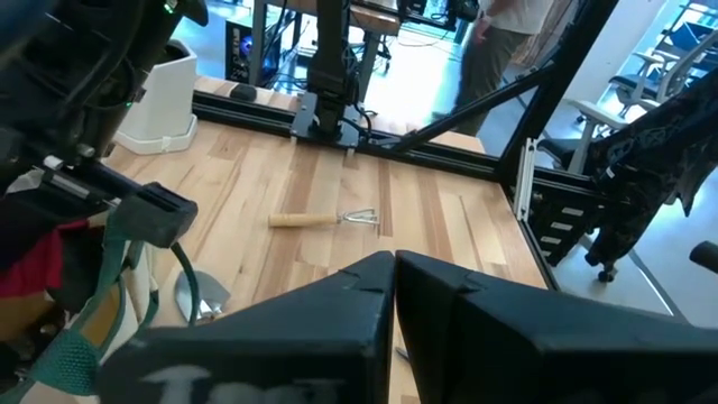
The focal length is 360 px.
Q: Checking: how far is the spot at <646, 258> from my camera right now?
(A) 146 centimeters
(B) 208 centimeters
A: B
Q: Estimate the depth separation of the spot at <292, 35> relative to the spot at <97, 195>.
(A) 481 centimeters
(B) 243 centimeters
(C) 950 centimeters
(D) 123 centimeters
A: B
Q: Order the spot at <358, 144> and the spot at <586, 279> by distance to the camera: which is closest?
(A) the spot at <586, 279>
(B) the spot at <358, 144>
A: B
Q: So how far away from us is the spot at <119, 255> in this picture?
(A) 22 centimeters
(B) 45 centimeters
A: A
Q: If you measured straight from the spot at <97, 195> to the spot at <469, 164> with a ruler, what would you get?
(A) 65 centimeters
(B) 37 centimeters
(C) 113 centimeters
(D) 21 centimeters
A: A
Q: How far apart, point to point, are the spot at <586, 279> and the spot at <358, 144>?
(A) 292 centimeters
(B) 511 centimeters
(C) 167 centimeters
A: C
